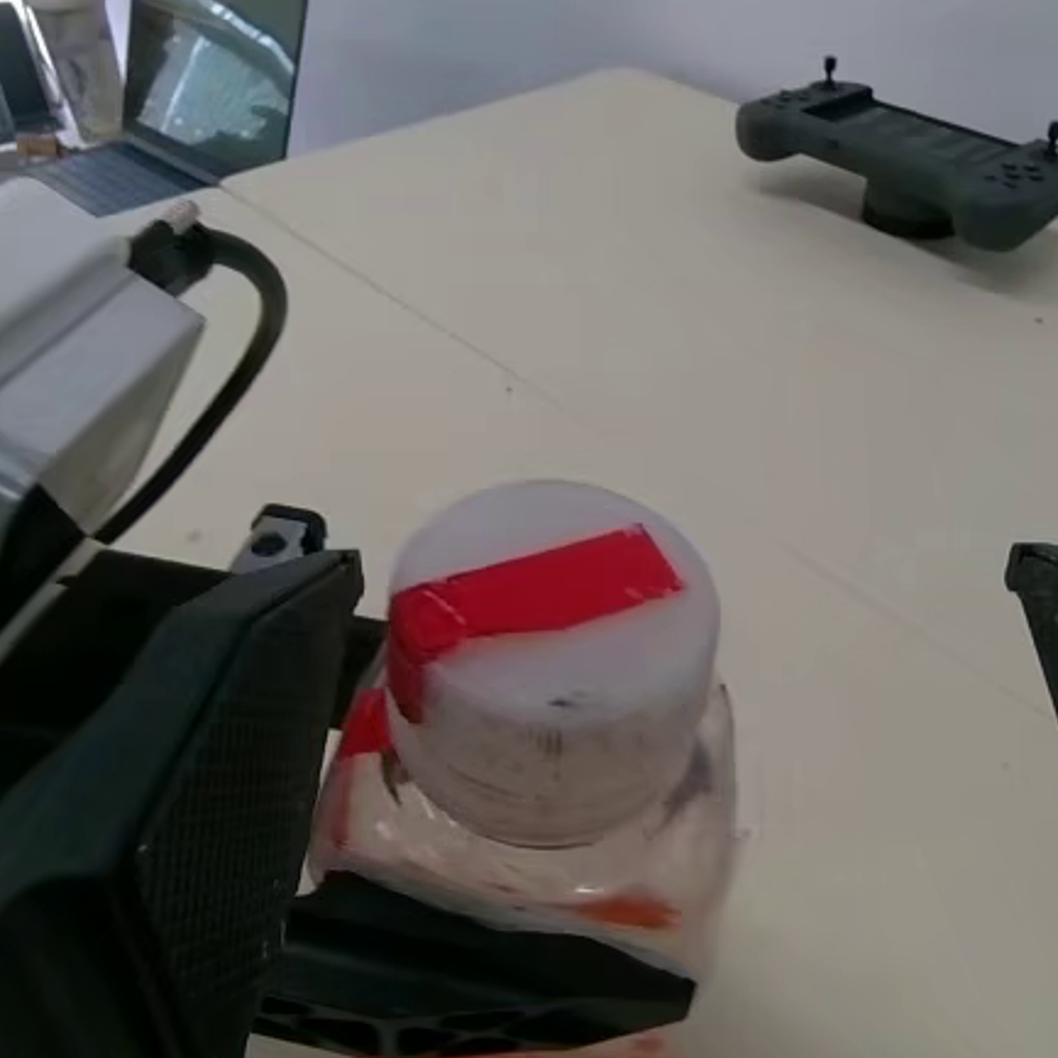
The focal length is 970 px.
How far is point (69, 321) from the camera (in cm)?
10.8
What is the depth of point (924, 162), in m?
0.546
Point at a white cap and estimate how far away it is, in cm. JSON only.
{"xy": [546, 734], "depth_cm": 9.4}
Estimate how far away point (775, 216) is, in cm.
61.1
